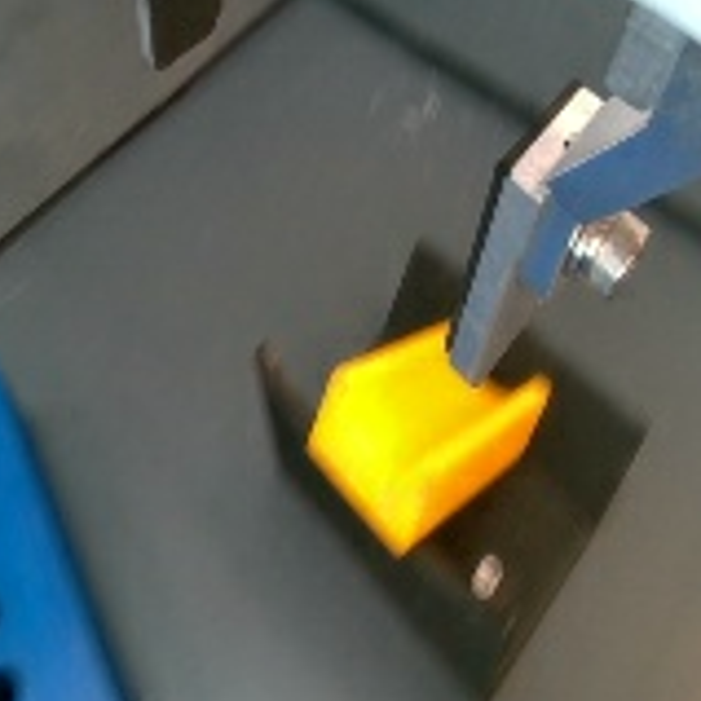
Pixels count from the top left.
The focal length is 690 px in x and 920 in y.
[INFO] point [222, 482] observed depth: 33 centimetres.
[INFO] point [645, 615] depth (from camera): 30 centimetres.
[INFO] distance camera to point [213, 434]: 35 centimetres.
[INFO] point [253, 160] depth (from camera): 43 centimetres.
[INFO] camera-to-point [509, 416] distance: 28 centimetres.
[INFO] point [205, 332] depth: 37 centimetres.
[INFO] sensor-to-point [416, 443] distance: 26 centimetres.
